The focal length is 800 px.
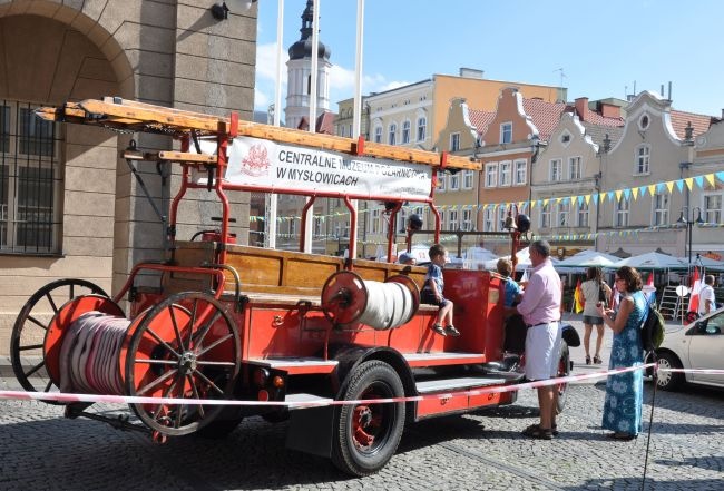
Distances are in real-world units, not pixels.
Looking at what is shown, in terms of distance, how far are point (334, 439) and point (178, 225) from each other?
5693mm

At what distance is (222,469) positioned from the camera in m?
6.18

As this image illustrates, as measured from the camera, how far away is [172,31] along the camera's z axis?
440 inches

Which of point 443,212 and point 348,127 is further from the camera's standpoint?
point 348,127

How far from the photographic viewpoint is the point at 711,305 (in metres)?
18.3

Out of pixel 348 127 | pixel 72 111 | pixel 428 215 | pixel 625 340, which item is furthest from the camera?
pixel 348 127

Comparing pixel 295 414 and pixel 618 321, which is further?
pixel 618 321

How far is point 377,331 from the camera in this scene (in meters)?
6.77

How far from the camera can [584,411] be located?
31.0 ft

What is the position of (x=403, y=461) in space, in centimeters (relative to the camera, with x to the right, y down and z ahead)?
(35, 180, 667)

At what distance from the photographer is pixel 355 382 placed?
5969 millimetres

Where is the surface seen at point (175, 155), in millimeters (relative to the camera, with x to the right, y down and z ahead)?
(-1362, -659, 5848)

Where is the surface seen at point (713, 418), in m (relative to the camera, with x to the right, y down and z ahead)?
(4.15, 2.04, 9.46)

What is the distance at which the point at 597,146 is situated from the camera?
140ft

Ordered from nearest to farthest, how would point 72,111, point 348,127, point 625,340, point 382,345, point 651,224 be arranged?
point 72,111, point 382,345, point 625,340, point 651,224, point 348,127

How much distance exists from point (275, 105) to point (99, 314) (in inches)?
358

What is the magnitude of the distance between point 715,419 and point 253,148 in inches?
260

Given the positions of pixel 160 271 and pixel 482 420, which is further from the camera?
pixel 482 420

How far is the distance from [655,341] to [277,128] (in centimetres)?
434

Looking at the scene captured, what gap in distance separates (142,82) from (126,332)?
6703 mm

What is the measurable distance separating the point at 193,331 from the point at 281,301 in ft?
2.54

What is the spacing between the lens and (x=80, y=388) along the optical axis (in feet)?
18.6

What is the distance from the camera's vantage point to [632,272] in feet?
26.1
